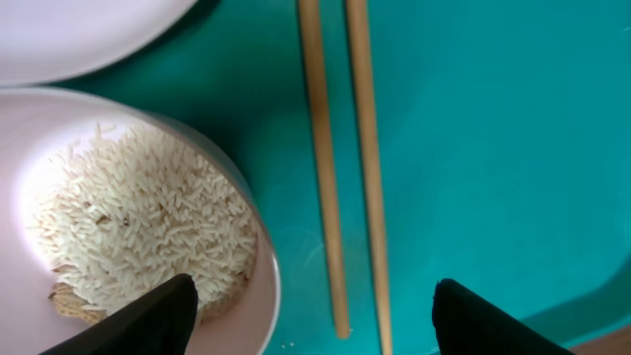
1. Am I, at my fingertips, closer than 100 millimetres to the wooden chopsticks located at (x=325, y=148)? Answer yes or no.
Yes
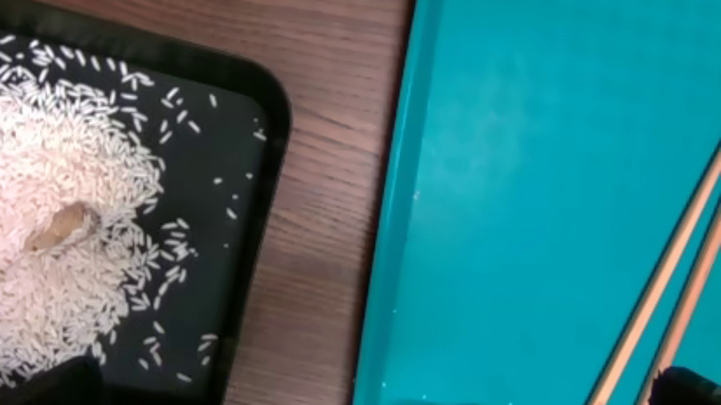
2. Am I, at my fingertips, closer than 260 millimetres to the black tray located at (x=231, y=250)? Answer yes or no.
Yes
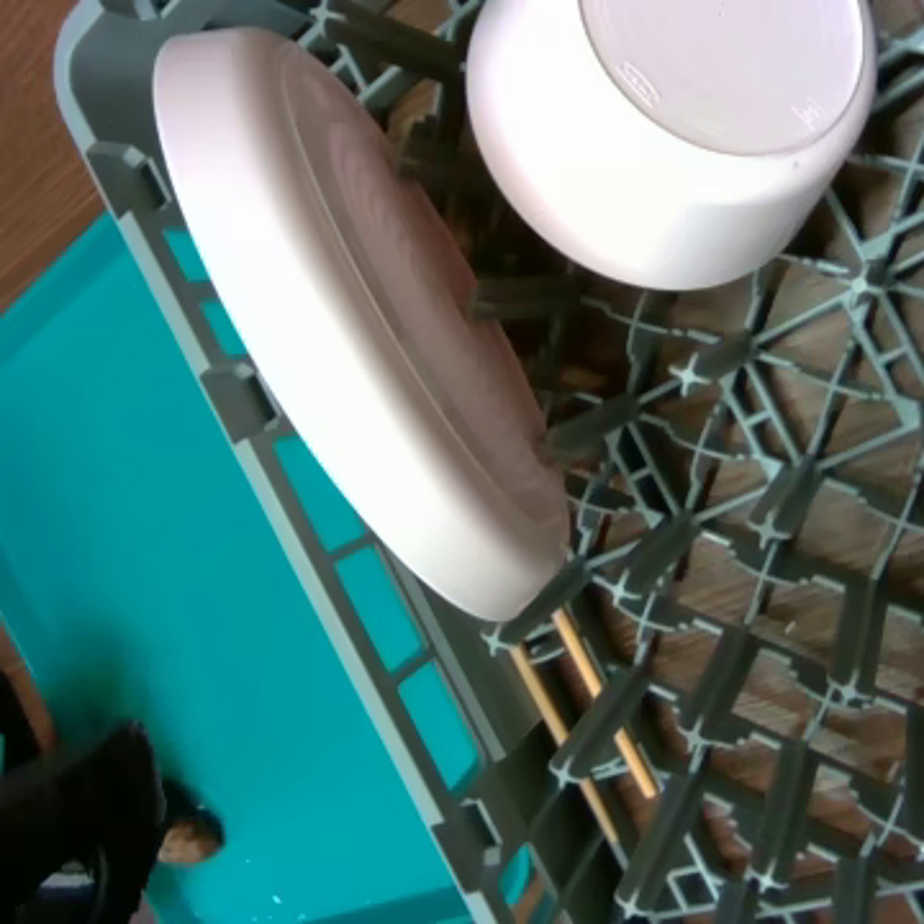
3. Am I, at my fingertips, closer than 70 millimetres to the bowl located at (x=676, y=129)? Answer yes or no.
No
